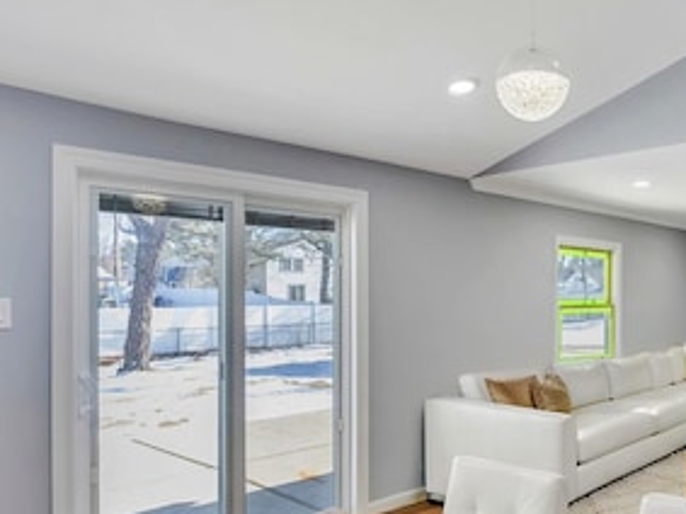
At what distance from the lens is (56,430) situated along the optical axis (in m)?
2.96

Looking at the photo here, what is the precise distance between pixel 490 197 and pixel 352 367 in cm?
177

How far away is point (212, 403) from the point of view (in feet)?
11.4

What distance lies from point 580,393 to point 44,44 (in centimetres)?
405

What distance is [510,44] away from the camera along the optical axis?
2.81 m

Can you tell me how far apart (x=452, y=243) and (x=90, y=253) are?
7.48 ft

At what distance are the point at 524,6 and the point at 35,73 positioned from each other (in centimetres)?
198

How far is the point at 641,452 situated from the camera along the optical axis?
4.23 metres

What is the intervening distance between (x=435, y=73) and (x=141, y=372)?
2.02 meters

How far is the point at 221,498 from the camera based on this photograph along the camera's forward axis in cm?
348

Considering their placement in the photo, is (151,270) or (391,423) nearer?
(151,270)

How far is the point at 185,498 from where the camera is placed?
343cm

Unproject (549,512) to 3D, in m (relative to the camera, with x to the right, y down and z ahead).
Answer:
(0.66, 0.82, 1.84)

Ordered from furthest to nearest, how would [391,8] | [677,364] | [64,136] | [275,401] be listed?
[677,364] → [275,401] → [64,136] → [391,8]

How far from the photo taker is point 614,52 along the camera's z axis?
9.70 feet

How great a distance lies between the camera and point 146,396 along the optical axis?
3288 millimetres

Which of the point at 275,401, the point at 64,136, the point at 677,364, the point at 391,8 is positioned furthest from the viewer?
the point at 677,364

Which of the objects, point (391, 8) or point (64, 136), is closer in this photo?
point (391, 8)

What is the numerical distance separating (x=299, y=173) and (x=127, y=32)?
1322mm

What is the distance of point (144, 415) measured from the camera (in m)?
3.28

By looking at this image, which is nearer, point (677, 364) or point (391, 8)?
point (391, 8)

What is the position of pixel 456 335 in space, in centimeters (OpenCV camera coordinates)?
(85, 58, 441)

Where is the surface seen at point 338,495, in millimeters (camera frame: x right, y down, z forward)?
(5, 1492, 3883)
